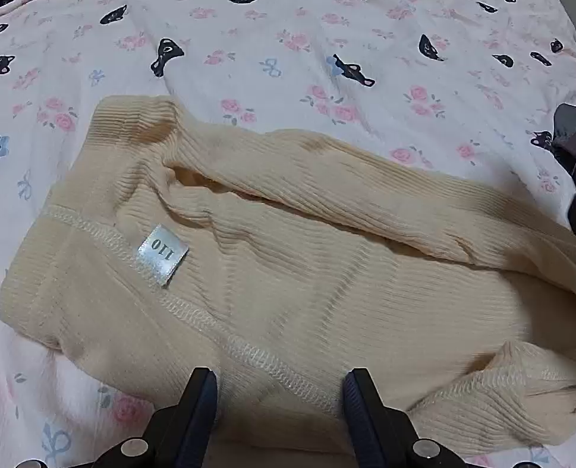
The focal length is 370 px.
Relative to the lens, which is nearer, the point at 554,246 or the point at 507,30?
the point at 554,246

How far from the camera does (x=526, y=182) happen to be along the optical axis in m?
0.199

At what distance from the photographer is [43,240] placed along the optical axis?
0.108 meters

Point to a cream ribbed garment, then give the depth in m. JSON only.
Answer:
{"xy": [304, 265], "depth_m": 0.131}

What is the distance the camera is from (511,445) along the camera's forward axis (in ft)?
0.323

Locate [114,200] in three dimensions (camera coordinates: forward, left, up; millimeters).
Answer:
(128, 65, 14)

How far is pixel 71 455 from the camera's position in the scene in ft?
0.274

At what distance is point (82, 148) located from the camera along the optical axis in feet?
0.446

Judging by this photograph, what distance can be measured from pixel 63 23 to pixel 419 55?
32.0 centimetres

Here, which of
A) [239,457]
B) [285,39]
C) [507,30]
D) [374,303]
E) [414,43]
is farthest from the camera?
[507,30]

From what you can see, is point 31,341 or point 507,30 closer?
point 31,341

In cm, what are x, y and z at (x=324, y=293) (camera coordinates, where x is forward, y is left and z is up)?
(12.6, -1.3, -2.1)

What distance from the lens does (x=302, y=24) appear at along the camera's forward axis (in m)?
0.251

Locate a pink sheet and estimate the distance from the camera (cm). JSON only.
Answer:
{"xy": [215, 34], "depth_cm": 23.6}

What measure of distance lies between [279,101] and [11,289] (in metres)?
0.160

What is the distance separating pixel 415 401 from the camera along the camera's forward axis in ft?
0.360

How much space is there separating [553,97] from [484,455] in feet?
1.227

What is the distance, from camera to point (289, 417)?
0.334ft

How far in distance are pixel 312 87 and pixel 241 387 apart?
17.1cm
